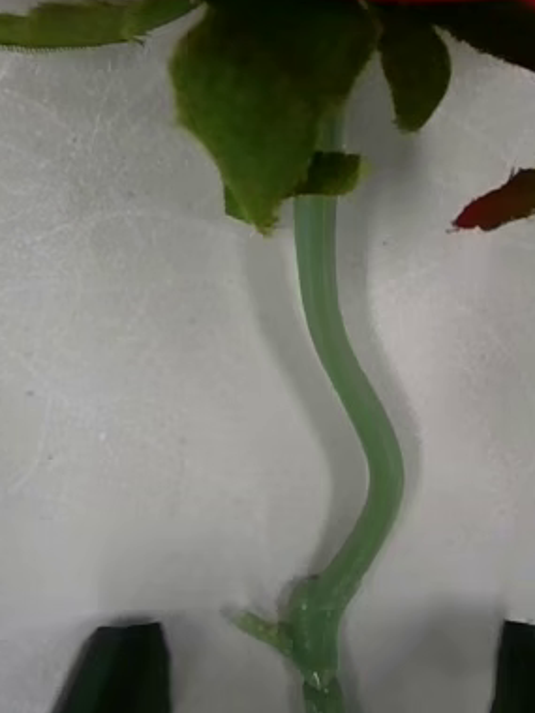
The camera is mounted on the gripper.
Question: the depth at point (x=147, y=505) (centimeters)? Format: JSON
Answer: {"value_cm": 10.3}

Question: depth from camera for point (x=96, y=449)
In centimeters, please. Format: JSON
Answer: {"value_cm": 10.0}

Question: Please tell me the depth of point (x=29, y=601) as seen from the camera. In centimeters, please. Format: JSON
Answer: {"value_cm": 10.6}

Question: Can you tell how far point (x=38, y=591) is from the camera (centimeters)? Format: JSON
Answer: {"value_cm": 10.6}

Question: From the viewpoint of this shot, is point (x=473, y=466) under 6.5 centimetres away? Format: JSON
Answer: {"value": false}

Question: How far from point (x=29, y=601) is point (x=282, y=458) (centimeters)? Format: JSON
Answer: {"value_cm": 3.9}

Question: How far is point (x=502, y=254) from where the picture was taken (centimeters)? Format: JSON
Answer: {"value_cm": 9.4}

